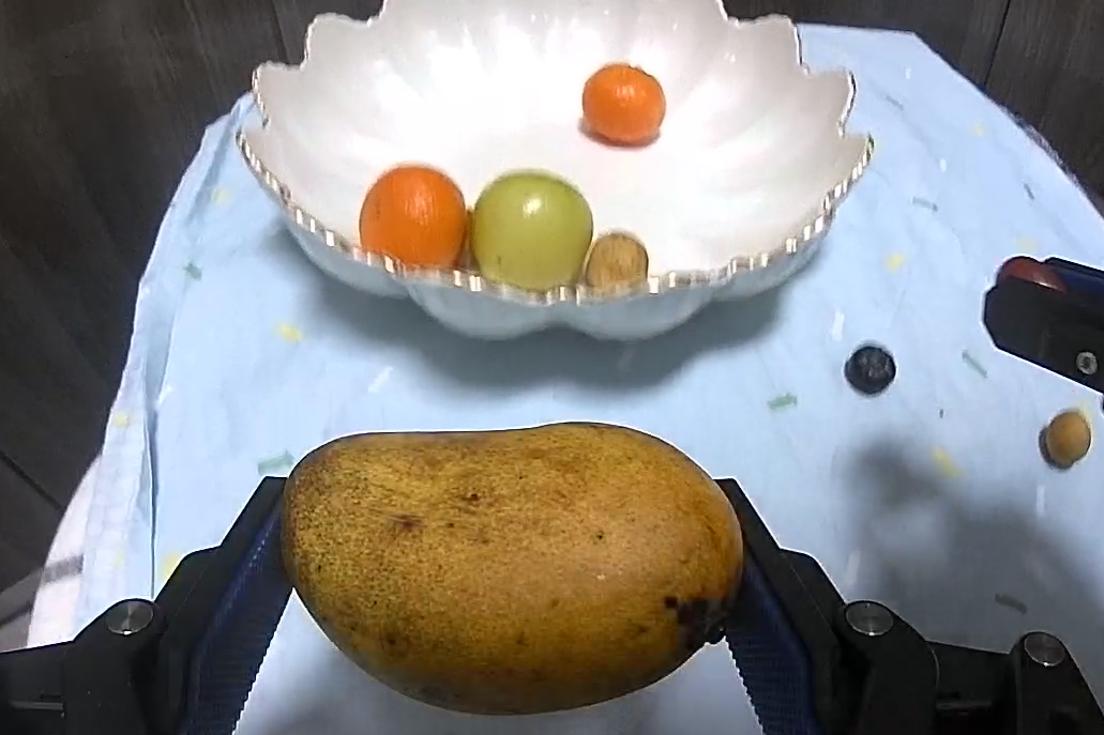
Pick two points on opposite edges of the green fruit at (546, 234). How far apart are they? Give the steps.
True span ≈ 4.5 cm
Edge pixels: (474, 216), (589, 245)
Span in the image = sqrt((589 - 474)^2 + (245 - 216)^2) = 119 px
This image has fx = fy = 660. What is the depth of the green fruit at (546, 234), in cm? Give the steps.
Depth = focal length * true span / span in the image = 660 * 4.5 / 119 = 25.0 cm
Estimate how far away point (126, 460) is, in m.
0.225
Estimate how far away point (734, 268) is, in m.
0.202
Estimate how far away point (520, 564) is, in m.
0.083
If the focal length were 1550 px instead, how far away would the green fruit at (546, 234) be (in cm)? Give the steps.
Depth = focal length * true span / span in the image = 1550 * 4.5 / 119 = 58.6 cm
